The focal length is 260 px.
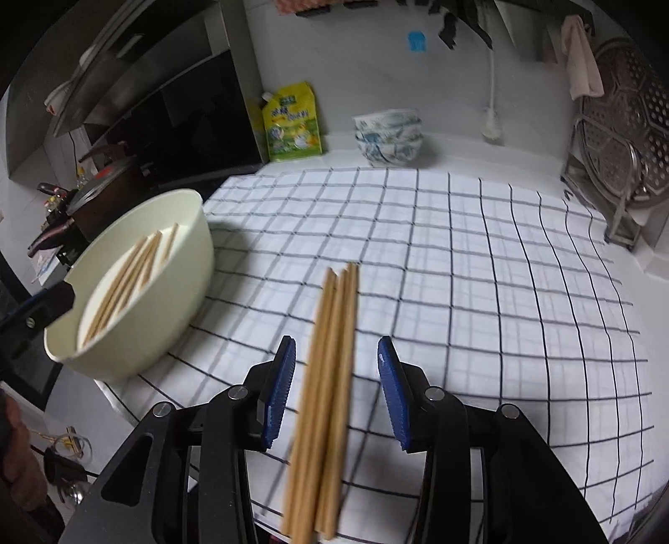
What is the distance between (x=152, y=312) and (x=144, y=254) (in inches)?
7.78

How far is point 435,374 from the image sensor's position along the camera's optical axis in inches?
6.86

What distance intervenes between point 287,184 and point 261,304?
0.806 ft

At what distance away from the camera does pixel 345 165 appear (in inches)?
17.89

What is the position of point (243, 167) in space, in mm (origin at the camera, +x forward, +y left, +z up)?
(530, 218, 276)

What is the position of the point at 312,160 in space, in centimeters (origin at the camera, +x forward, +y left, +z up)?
(49.9, 5.1, 26.6)

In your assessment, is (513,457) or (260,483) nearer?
(513,457)

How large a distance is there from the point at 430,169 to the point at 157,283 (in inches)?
17.29

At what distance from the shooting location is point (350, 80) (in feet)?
1.290

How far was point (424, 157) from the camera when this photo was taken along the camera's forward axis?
0.436m

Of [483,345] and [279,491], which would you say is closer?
[279,491]

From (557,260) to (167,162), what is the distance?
89.2 centimetres

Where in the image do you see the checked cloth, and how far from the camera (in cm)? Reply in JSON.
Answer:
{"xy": [459, 273], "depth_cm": 23.6}

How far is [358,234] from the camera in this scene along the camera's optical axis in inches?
11.66

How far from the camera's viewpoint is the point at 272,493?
127 mm

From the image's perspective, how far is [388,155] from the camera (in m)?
0.369

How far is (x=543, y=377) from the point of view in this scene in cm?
14.9

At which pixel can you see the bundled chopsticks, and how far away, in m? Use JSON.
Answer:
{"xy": [328, 376], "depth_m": 0.181}

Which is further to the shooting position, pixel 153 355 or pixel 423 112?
pixel 423 112
